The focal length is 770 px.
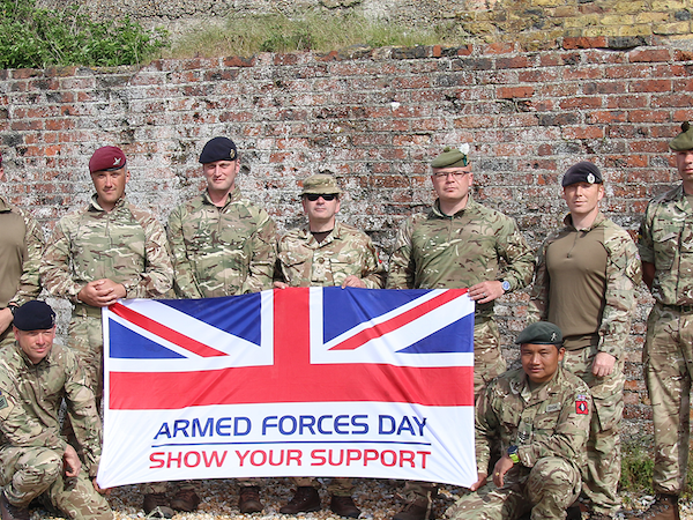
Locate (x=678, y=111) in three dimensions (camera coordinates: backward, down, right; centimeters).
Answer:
(-443, -85, 190)

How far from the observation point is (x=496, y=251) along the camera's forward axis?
4.00 m

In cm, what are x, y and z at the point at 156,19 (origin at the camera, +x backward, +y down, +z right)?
(-781, -248, -196)

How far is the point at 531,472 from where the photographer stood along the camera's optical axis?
11.7ft

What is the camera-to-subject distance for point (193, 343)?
13.3 feet

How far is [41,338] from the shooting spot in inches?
147

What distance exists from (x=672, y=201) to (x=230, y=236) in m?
2.25

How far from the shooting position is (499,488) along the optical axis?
3739 millimetres

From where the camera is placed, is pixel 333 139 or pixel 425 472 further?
pixel 333 139

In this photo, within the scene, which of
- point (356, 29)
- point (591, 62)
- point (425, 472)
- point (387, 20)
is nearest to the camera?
point (425, 472)

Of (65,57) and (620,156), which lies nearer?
(620,156)

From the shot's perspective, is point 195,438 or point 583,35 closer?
point 195,438

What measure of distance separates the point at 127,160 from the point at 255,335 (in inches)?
68.7

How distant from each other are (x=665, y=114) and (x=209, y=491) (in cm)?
333

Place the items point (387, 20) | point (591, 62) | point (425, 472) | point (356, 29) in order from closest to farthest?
point (425, 472) < point (591, 62) < point (356, 29) < point (387, 20)

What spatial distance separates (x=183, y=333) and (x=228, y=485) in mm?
954

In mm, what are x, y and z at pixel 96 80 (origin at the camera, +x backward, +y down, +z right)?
(-5026, -1186, -1653)

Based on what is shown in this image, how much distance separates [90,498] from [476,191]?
2.70 m

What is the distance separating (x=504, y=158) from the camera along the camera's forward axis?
4614 mm

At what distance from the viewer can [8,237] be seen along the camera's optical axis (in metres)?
4.13

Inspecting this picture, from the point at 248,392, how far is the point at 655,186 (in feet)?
8.41

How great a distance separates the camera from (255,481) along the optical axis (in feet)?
13.8

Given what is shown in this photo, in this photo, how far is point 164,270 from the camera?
413 cm
